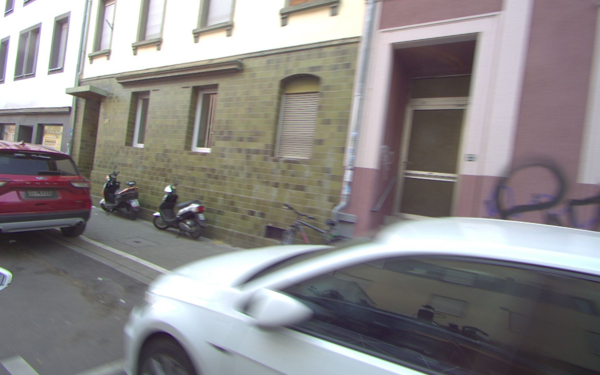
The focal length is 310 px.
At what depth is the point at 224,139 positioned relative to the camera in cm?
703

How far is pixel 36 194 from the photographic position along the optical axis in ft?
15.6

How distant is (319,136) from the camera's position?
5.76m

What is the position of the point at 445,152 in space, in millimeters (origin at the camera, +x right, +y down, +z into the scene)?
(2719, -780, 5800)

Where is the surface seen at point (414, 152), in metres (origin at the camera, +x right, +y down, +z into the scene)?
(2.26, -0.84, 6.16)

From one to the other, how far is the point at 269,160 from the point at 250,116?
1105 mm

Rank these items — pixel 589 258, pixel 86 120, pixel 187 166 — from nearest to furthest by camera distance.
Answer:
pixel 589 258, pixel 187 166, pixel 86 120

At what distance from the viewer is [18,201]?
15.2 feet

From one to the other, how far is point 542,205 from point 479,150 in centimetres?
104

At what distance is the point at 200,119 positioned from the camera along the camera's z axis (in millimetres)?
7988

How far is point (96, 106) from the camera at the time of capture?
10875 mm

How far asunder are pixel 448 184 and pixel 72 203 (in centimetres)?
671

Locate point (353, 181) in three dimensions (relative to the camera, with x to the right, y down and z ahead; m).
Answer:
(0.92, -0.24, 5.40)

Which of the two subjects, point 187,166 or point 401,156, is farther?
point 187,166

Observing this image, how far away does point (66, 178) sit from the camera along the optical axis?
5.19 meters

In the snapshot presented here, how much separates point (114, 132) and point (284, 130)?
6248 mm

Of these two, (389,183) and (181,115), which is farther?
(181,115)

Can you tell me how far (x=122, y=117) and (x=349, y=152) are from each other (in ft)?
24.4

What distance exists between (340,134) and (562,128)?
309cm

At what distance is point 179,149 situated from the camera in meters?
7.86

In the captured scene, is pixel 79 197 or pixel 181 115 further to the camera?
pixel 181 115

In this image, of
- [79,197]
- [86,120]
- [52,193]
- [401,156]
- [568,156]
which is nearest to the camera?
[568,156]

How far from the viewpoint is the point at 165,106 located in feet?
26.9
